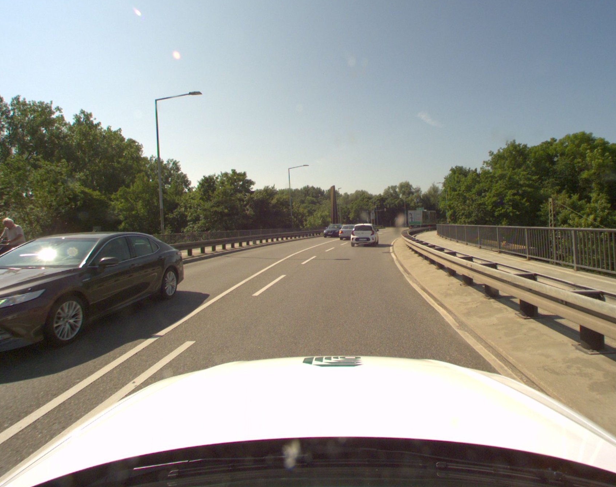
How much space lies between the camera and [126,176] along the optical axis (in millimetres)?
68908

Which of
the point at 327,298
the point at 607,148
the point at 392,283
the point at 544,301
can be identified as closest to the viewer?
the point at 544,301

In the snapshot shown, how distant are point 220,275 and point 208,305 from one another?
412 centimetres

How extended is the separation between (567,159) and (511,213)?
2479 centimetres

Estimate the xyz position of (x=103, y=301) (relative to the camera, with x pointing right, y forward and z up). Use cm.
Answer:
(-307, 561, -85)

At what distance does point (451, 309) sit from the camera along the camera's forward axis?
6007 millimetres

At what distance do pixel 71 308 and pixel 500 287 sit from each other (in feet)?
19.9

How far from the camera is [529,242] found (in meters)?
10.2

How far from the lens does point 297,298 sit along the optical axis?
298 inches

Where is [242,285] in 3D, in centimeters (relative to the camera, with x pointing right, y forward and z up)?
(-167, 939, -106)

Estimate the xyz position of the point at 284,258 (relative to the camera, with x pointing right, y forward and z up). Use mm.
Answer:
(-1006, 16006, -654)

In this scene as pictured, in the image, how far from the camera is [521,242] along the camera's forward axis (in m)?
10.7

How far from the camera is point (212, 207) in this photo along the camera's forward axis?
41605 mm

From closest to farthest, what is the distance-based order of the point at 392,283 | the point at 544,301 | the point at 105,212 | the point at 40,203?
the point at 544,301
the point at 392,283
the point at 40,203
the point at 105,212

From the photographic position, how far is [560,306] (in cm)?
366

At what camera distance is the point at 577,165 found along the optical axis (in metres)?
63.8

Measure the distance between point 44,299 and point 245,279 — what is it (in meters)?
5.53

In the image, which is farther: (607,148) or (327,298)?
(607,148)

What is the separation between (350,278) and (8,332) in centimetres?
724

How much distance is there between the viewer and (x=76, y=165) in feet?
214

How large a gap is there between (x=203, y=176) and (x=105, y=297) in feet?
134

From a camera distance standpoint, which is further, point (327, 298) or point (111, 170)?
point (111, 170)

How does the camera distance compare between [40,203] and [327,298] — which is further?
[40,203]
